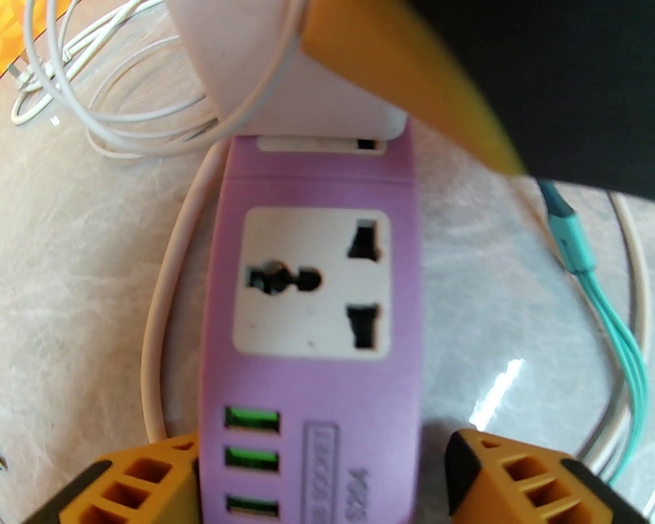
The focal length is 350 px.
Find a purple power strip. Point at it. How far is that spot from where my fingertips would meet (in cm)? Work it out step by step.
Where the fingertips would meet: at (309, 432), depth ≈ 9.2 cm
Purple power strip: at (344, 444), depth ≈ 6.4 cm
Ahead = object depth - fingertip depth = 6.4 - 9.2 = -2.8 cm
Right of the fingertips ≈ 0.9 cm
Down from the fingertips ≈ -1.1 cm
Total distance = √(ahead² + right² + down²) = √((-2.8)² + 0.9² + (-1.1)²) = 3.1 cm
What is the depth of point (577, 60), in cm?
1.6
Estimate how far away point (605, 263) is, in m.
0.108
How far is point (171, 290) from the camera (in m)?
0.107
